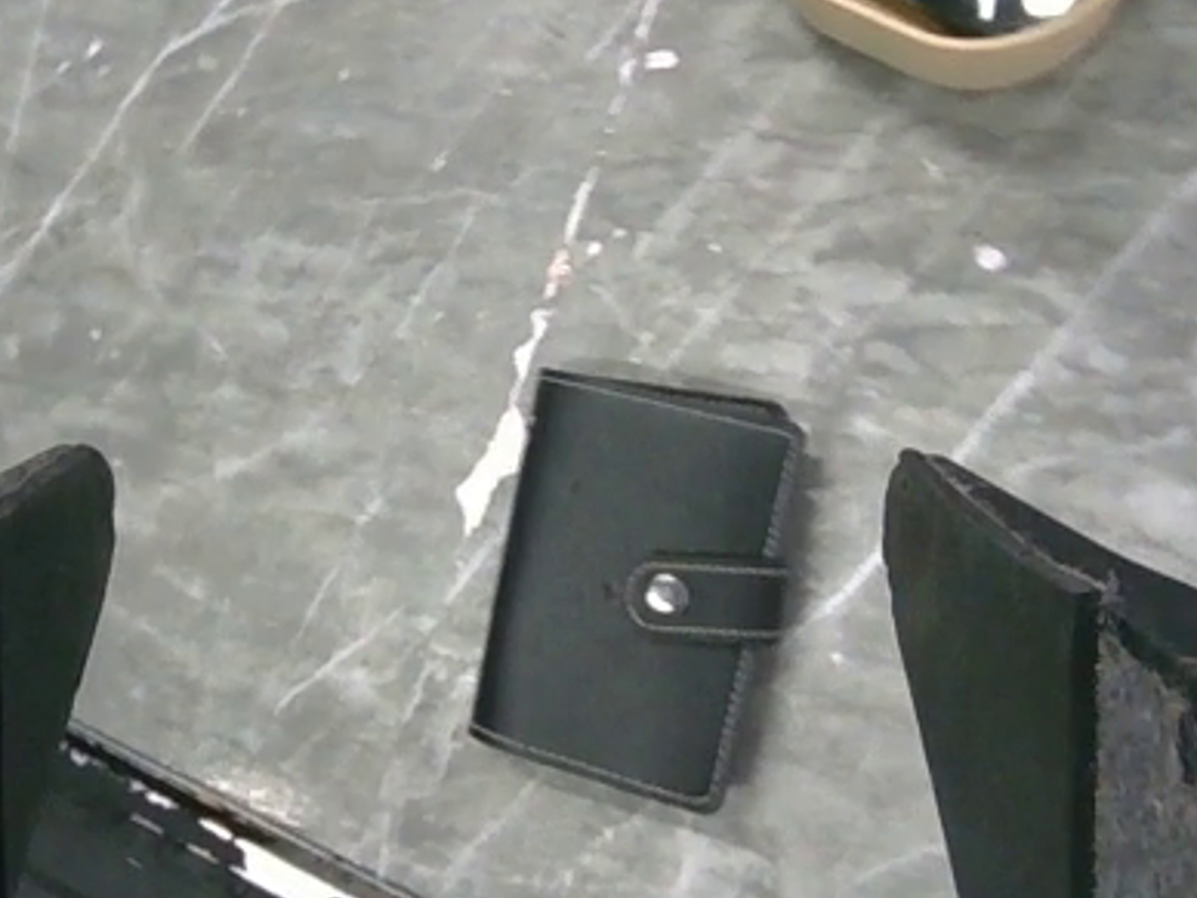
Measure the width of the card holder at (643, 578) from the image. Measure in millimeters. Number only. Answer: 79
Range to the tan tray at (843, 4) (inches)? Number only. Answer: 13.6
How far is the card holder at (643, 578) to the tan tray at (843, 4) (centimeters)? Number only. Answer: 15.8
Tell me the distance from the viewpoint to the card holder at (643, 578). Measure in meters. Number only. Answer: 0.355
